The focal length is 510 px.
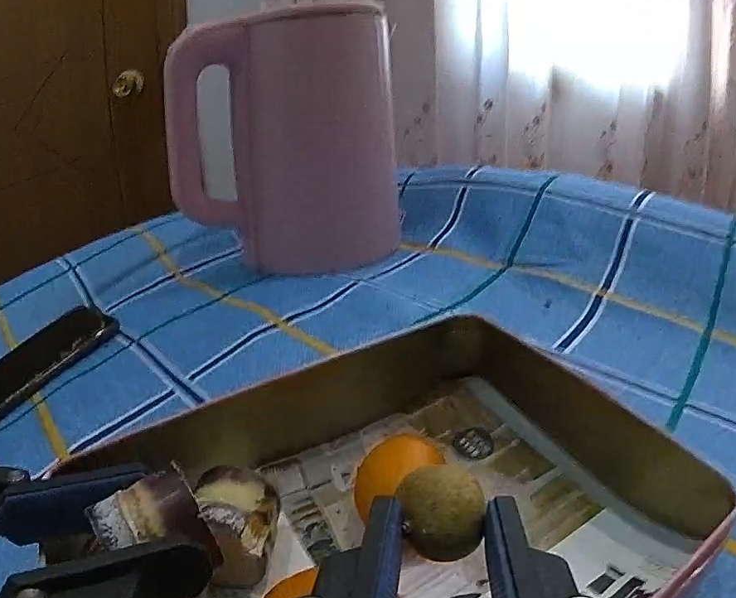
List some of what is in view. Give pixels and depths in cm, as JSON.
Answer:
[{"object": "brown fruit", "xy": [443, 511], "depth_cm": 11.1}, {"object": "metal tray", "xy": [594, 397], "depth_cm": 17.1}, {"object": "sugarcane chunk", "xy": [244, 522], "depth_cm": 15.1}, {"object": "pink jug", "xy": [300, 134], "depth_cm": 36.6}, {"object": "black phone", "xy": [26, 365], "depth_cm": 30.8}]

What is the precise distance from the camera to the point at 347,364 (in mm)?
208

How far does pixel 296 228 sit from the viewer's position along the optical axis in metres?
0.393

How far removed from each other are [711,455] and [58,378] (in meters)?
0.386

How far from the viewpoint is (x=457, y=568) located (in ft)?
0.512

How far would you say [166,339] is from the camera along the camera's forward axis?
0.325m

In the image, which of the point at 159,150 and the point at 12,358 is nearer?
the point at 12,358

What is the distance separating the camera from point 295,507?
0.189 meters

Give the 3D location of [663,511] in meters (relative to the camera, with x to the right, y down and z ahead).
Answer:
(0.105, 0.074, 0.148)

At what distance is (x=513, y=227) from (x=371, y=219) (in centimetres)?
11.3

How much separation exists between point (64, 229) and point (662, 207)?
3.420 feet

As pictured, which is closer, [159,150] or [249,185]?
[249,185]

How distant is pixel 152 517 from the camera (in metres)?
0.115

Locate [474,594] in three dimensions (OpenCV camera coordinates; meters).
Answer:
(0.034, 0.098, 0.146)

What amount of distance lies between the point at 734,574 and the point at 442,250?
328 millimetres

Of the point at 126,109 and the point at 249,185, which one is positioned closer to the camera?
the point at 249,185

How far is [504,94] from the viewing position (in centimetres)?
99.1

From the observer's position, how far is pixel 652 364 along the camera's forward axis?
0.253 m
